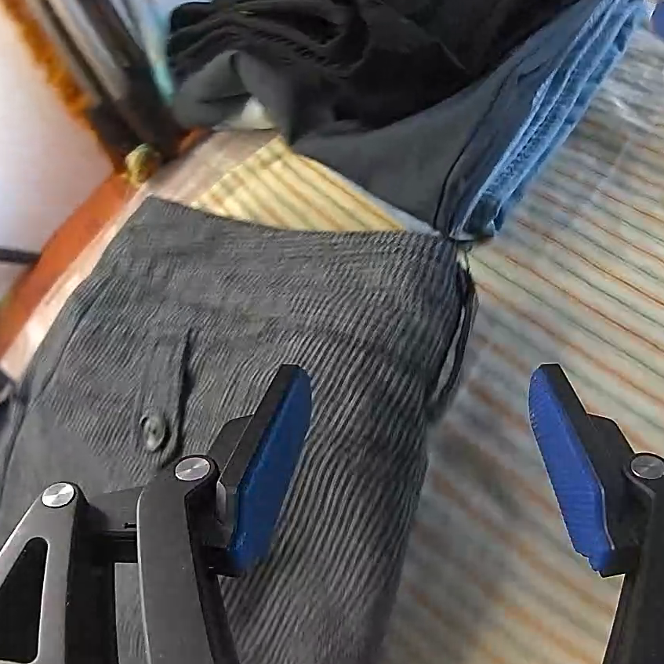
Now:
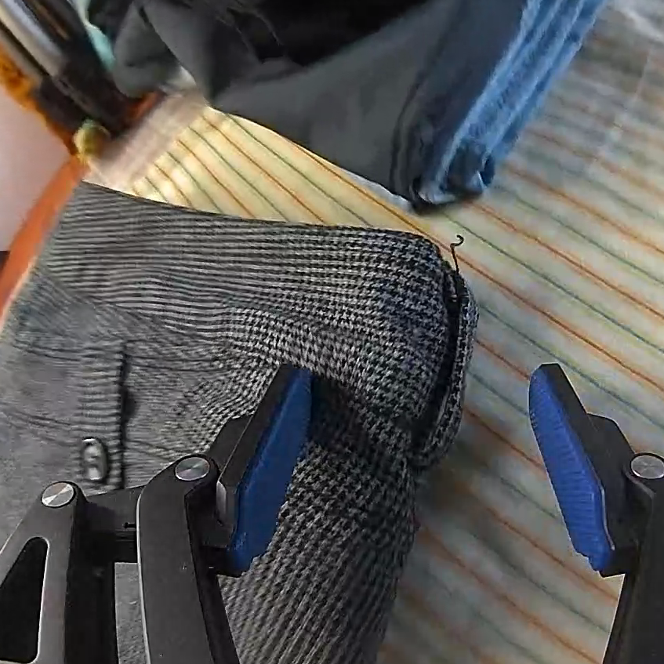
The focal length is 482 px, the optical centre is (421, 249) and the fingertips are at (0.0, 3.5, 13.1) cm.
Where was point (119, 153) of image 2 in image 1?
[169, 177]
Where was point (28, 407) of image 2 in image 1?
[83, 383]
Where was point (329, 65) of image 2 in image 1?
[392, 129]
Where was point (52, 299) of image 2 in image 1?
[117, 292]
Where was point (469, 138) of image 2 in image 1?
[488, 193]
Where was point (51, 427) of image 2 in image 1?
[108, 401]
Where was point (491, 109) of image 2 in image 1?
[504, 172]
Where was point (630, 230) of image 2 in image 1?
[606, 268]
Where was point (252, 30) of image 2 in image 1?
[336, 95]
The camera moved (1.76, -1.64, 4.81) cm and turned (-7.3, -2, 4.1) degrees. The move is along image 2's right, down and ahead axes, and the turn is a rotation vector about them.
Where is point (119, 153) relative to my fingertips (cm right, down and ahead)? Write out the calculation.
In image 1: (169, 177)
Lens distortion: too large to triangulate
Estimated depth ≈ 26.6 cm
Right of the camera ≈ -19.7 cm
Down from the camera ≈ -6.3 cm
Offset = (right, down, depth) - fingertips = (-19.7, -6.3, 26.6) - (0.0, 3.5, 13.1) = (-19.7, -9.8, 13.5) cm
Between the fingers? no
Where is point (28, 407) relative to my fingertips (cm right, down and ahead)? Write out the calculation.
In image 1: (83, 383)
Lens distortion: too large to triangulate
Estimated depth ≈ 15.3 cm
Right of the camera ≈ -17.5 cm
Down from the camera ≈ 7.0 cm
Offset = (right, down, depth) - fingertips = (-17.5, 7.0, 15.3) - (0.0, 3.5, 13.1) = (-17.5, 3.5, 2.2) cm
Between the fingers? no
